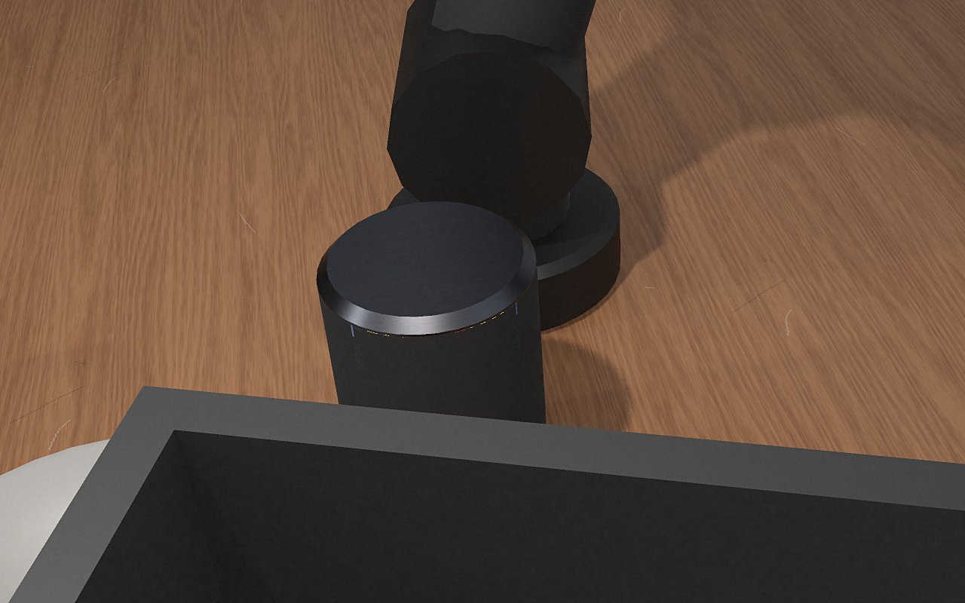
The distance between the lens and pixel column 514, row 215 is 0.56 metres.
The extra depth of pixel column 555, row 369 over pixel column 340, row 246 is 0.11 metres.
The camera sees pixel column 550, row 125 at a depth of 0.53 metres.
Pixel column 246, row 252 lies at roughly 0.66 metres from the camera.
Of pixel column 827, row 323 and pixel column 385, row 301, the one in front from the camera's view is pixel column 385, row 301.
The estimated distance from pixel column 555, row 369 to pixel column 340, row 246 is 0.14 metres.
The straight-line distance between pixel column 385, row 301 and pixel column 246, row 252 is 0.24 metres.
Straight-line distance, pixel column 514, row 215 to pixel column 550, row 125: 0.05 metres.
